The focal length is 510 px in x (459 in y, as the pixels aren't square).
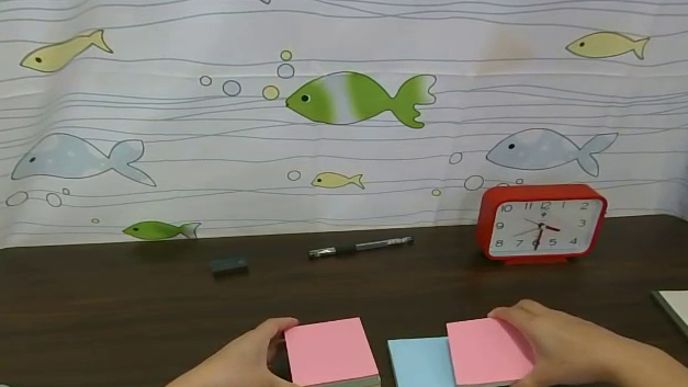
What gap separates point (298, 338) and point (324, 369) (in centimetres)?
4.9

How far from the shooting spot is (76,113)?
1.924 ft

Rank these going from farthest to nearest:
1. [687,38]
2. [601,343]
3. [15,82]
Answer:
[687,38]
[15,82]
[601,343]

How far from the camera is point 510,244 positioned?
659mm

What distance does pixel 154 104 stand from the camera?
0.583 m

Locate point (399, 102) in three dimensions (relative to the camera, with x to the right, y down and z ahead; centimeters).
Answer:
(6.6, -11.8, 62.8)

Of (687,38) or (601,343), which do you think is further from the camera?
(687,38)

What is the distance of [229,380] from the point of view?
37.7 cm

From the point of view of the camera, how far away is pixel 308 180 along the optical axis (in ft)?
2.223

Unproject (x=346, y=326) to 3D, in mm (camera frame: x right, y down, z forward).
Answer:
(3, 144, 481)

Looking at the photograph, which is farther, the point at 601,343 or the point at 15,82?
the point at 15,82

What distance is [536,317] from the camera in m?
0.440

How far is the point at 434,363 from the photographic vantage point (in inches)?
18.79

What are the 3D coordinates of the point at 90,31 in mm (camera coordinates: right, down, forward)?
(-256, -179, 541)

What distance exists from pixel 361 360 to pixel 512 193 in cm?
31.6

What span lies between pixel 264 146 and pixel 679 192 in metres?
0.606

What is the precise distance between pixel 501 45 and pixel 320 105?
21.6 centimetres

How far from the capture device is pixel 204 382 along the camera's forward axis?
367mm

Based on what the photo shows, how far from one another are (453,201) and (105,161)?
461 mm

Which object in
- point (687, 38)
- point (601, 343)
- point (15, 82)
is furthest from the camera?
point (687, 38)

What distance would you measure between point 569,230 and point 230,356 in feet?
1.583

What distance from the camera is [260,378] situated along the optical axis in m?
0.389
